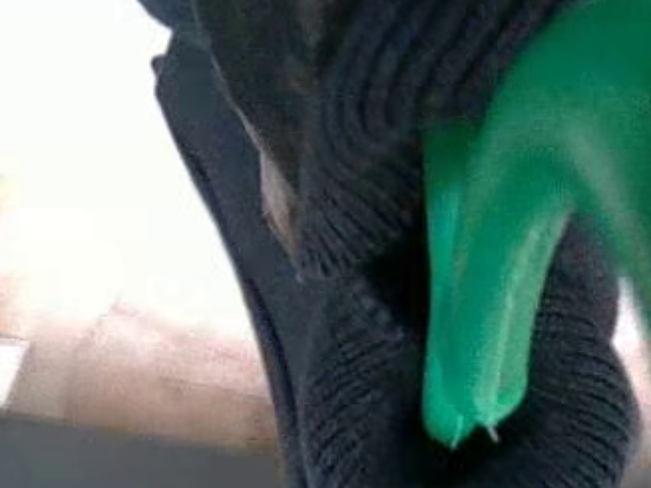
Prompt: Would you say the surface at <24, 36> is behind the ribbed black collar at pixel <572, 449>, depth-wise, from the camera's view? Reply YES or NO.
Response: YES

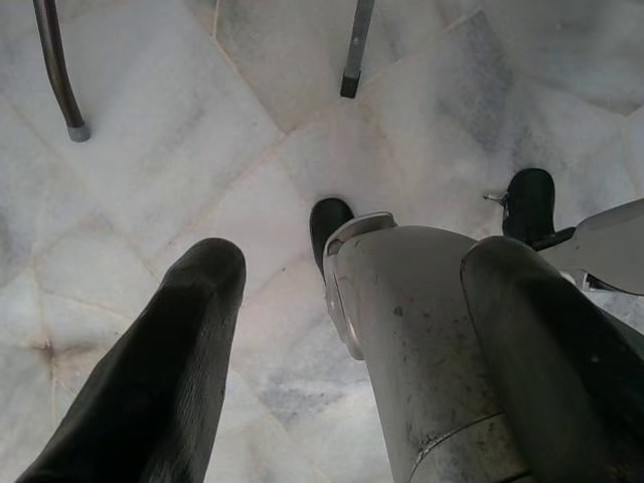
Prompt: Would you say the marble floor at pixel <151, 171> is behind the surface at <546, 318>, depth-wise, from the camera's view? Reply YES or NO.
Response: YES

